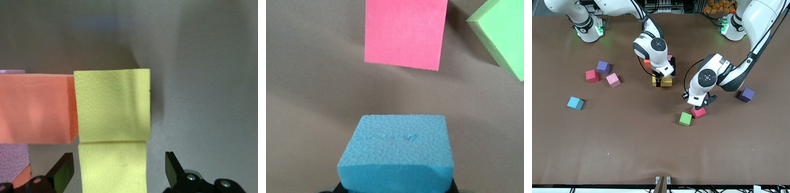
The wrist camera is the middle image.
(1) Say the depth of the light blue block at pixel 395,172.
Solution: around 11.9 cm
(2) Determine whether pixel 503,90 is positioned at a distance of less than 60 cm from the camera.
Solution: yes
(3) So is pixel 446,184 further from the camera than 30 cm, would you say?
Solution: no
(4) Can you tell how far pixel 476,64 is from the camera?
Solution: around 23.0 cm
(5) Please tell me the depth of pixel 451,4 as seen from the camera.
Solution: around 21.7 cm
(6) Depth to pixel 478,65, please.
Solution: around 23.0 cm
